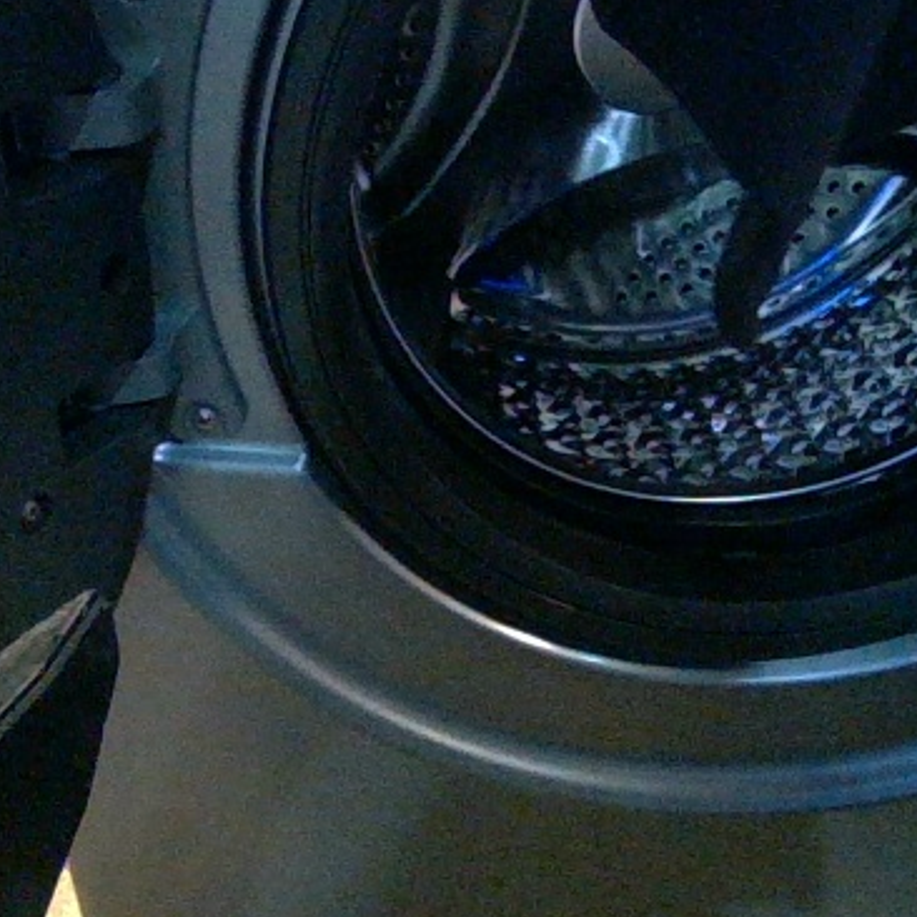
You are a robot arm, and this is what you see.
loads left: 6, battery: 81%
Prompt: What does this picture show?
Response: It shows a close view of the open front of a grey front-loading washing machine, with its perforated metal drum visible inside.

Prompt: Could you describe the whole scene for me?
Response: The round opening of a grey front-loading machine fills most of the view, ringed by a dark rubbery seal. Inside is a shiny metal drum dotted with holes, with some bluish reflections on it. Dark shapes reach in from the top and the left edge, and the lighting is dim.

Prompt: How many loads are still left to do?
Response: 6 loads

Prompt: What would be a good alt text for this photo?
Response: Dim close-up of an open front-loading washer and its shiny metal drum.

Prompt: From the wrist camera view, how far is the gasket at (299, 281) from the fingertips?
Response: 9.9 in.

